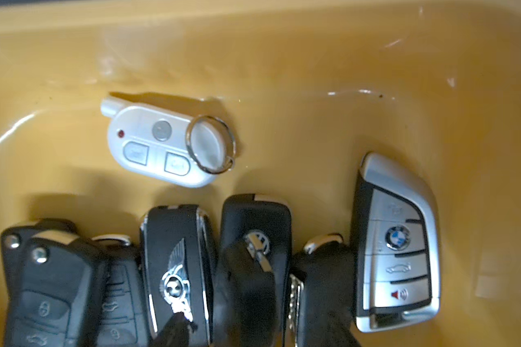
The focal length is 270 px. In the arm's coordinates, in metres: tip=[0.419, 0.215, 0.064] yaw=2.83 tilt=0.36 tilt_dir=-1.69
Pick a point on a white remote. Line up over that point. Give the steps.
White remote: pixel (167, 146)
Going straight down, the gripper lands at: (264, 323)
Offset right in the image ≈ -0.045 m
Offset up in the image ≈ 0.055 m
Image right, in the arm's axes = (cos(yaw), sin(yaw)) = (cos(2.83), sin(2.83)) = (-0.952, 0.307)
Image up, in the arm's axes = (-sin(yaw), cos(yaw)) = (-0.307, -0.952)
Move = offset right × image right + offset up × image up = -0.045 × (-0.952, 0.307) + 0.055 × (-0.307, -0.952) = (0.026, -0.066) m
Target = tip + move = (0.419, 0.215) + (0.026, -0.066) = (0.445, 0.149) m
Distance to move = √(0.026² + (-0.066)²) = 0.071 m
Lined up to begin with (within 0.02 m)? 0.071 ≥ 0.02, so no
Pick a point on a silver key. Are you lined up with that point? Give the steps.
Silver key: pixel (396, 243)
Going straight down, the gripper lands at: (264, 323)
Offset right in the image ≈ 0.055 m
Offset up in the image ≈ 0.018 m
Image right, in the arm's axes = (cos(yaw), sin(yaw)) = (cos(2.83), sin(2.83)) = (-0.952, 0.307)
Image up, in the arm's axes = (-sin(yaw), cos(yaw)) = (-0.307, -0.952)
Move = offset right × image right + offset up × image up = 0.055 × (-0.952, 0.307) + 0.018 × (-0.307, -0.952) = (-0.058, 0.000) m
Target = tip + move = (0.419, 0.215) + (-0.058, 0.000) = (0.361, 0.215) m
Distance to move = √((-0.058)² + 0.000²) = 0.058 m
Lined up (within 0.02 m)? 0.058 ≥ 0.02, so no
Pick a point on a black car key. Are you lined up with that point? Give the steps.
Black car key: pixel (243, 302)
Going straight down, the gripper lands at: (264, 323)
Offset right in the image ≈ -0.007 m
Offset up in the image ≈ 0.011 m
Image right, in the arm's axes = (cos(yaw), sin(yaw)) = (cos(2.83), sin(2.83)) = (-0.952, 0.307)
Image up, in the arm's axes = (-sin(yaw), cos(yaw)) = (-0.307, -0.952)
Move = offset right × image right + offset up × image up = -0.007 × (-0.952, 0.307) + 0.011 × (-0.307, -0.952) = (0.003, -0.013) m
Target = tip + move = (0.419, 0.215) + (0.003, -0.013) = (0.422, 0.202) m
Distance to move = √(0.003² + (-0.013)²) = 0.013 m
Lined up (within 0.02 m)? 0.013 < 0.02, so yes
